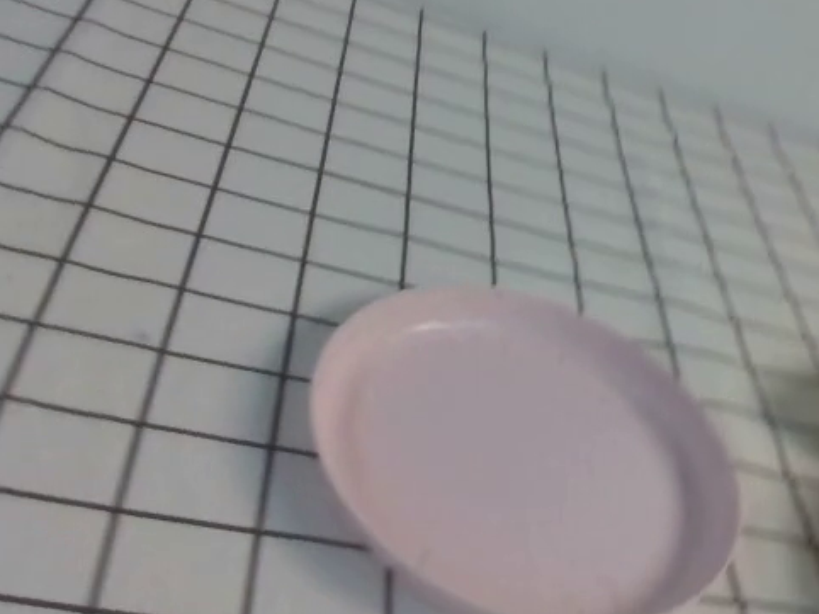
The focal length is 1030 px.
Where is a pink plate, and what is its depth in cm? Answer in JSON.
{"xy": [512, 451], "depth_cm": 43.3}
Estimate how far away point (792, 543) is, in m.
0.455
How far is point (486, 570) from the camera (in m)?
0.382
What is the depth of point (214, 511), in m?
0.363
